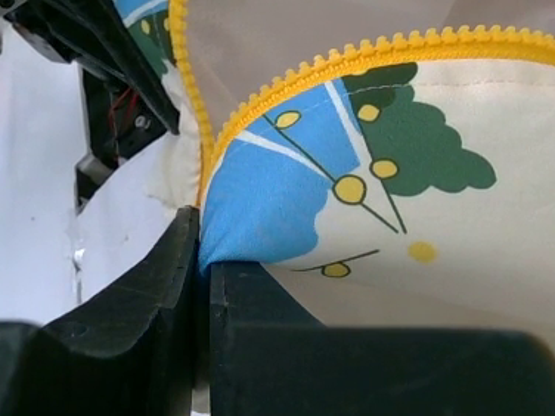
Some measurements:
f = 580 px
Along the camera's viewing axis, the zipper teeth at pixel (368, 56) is twelve centimetres out.
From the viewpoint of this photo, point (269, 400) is three centimetres away.
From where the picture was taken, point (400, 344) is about three centimetres away.
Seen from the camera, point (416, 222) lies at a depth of twelve centimetres.
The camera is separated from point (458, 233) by twelve centimetres.
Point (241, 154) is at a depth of twelve centimetres.
